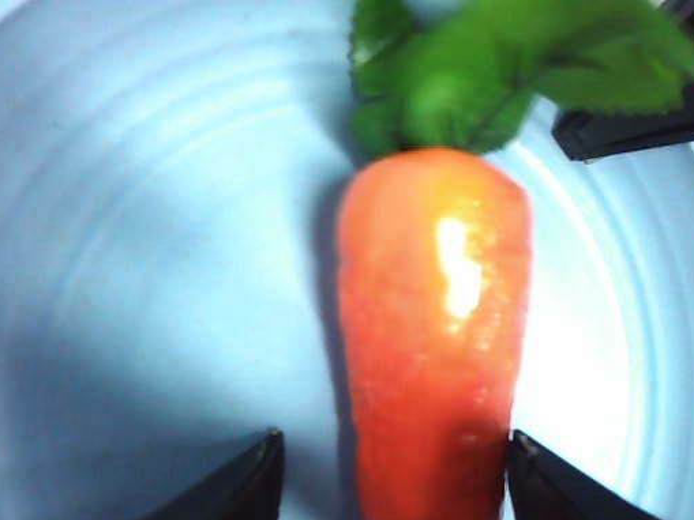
### find the forward offset of the green vegetable at <454, 85> from the fingertips along the approach axis
Give it in centimeters. Number only.
2.3

### find the forward offset of the carrot at <435, 223> from the fingertips along the approach axis
Give it in centimeters. Number only.
0.9

### find the forward offset of the plate at <154, 155> from the fingertips along the approach axis
Give it in centimeters. Number only.
2.6

### What's the left-right separation from the fingertips to the carrot at <435, 223>? Give it in centimeters.
0.6 right

### What's the sideways correction so the jaws line up with the green vegetable at <454, 85>? Give it in centimeters.
1.0 right

### Measure how far the plate at <154, 155> sits above or below the gripper's centerline in the wrist view. Give it in centimeters.
5.9 up

### How far does the plate at <154, 155> sit to either side of the jaws? Give it in centimeters.
5.0 left

